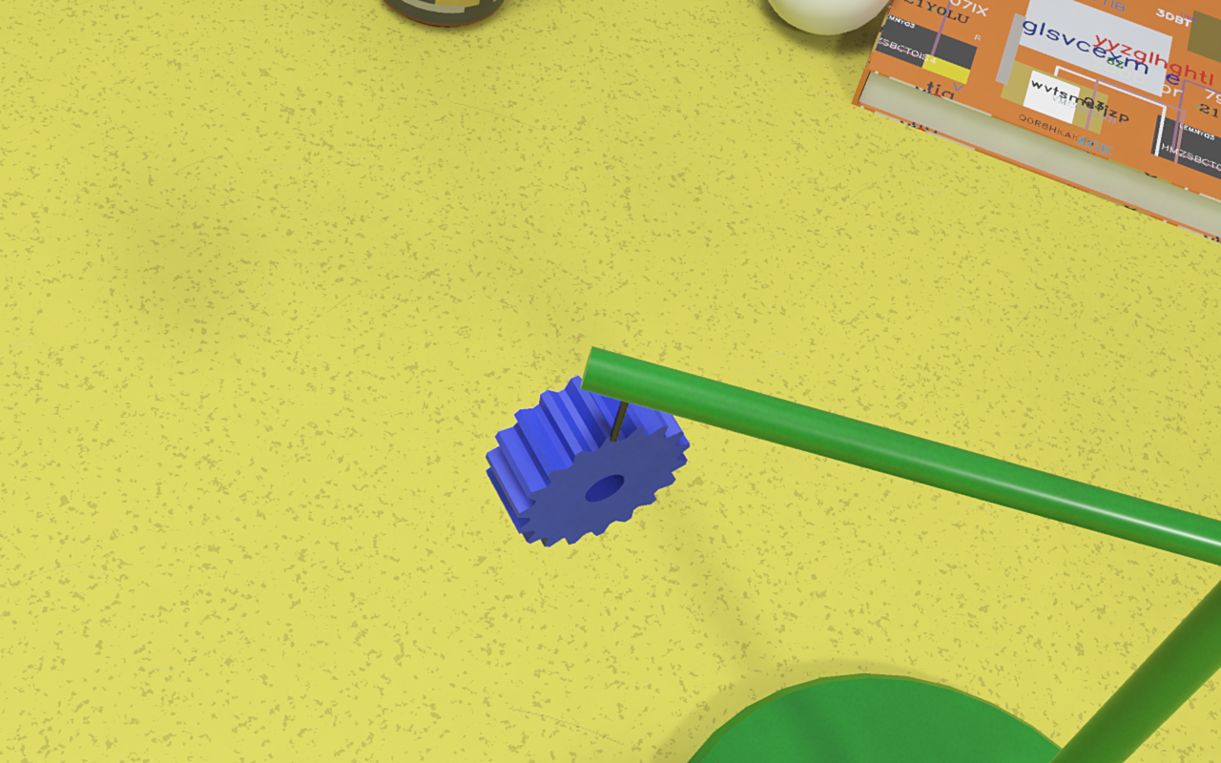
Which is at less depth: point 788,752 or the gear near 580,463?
gear near 580,463

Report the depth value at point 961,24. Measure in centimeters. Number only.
65.6

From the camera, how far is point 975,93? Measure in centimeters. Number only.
63.1

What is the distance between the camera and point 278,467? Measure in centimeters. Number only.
49.1

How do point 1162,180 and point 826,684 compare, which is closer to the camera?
point 826,684

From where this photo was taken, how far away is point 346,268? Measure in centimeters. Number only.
54.3

